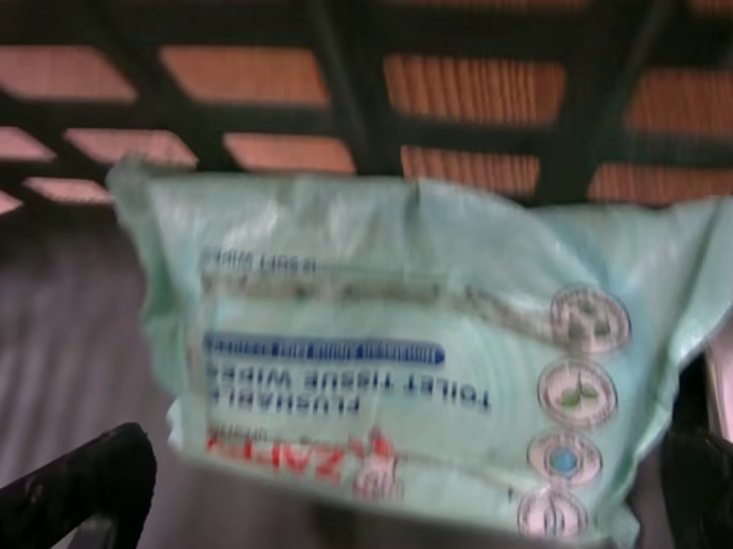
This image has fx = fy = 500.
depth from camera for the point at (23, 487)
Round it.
7 centimetres.
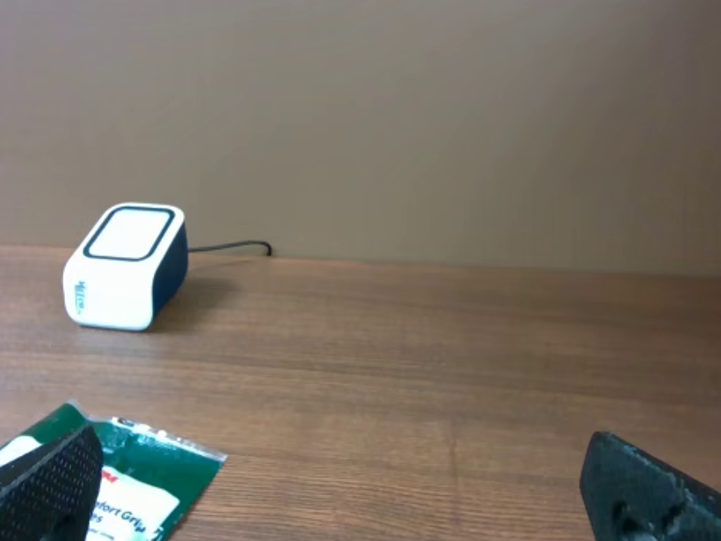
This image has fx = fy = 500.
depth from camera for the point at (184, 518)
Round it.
29 centimetres.
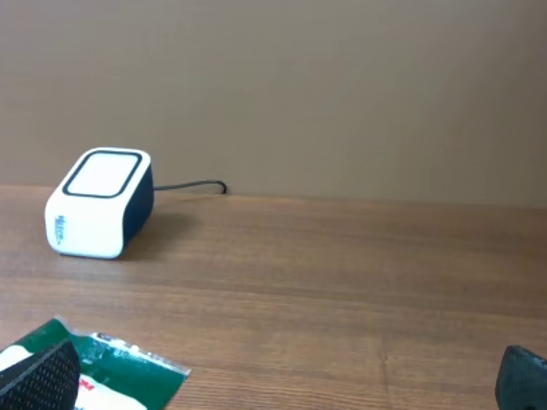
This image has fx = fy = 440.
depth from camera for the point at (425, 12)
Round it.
52 centimetres.
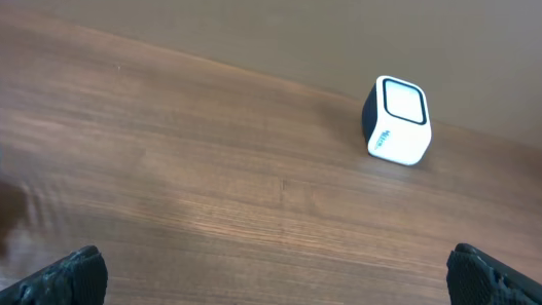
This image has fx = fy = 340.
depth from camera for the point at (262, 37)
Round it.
59 centimetres.
